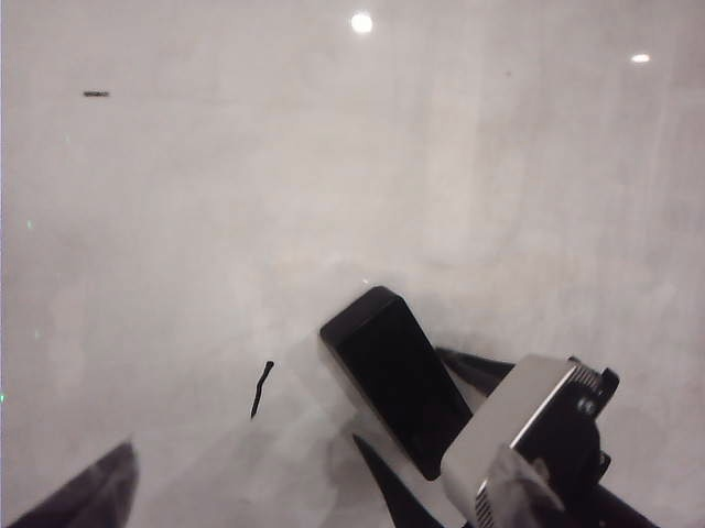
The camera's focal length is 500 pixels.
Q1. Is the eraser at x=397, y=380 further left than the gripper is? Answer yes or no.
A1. no

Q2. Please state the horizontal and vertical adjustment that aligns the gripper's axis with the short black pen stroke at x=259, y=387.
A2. 5.2 cm to the left; 12.6 cm down

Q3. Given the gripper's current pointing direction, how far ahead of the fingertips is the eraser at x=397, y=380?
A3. 16.2 cm

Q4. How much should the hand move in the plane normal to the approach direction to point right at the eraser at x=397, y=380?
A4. 2.9 cm to the right; 12.4 cm down

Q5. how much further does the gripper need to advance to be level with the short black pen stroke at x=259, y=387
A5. 15.7 cm

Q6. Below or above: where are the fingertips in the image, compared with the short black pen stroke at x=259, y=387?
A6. below

